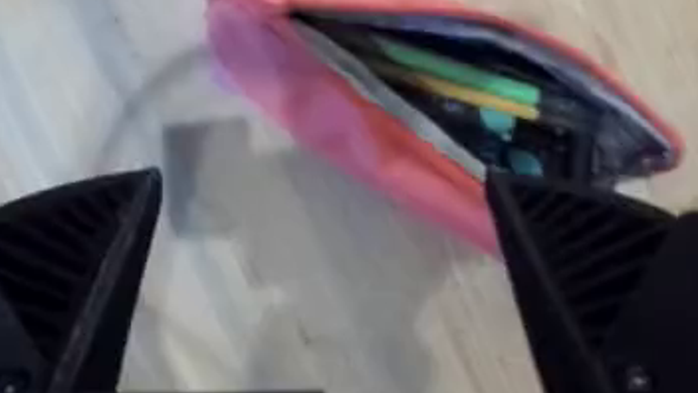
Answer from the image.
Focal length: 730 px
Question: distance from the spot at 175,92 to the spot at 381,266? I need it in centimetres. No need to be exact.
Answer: 15 centimetres.

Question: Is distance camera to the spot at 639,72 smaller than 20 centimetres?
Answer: Nope.

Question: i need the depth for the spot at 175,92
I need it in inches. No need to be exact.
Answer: 15 inches.

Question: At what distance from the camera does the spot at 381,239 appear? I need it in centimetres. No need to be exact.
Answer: 41 centimetres.

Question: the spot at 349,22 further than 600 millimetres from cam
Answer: Nope.

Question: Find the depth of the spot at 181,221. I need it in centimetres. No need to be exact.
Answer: 40 centimetres.

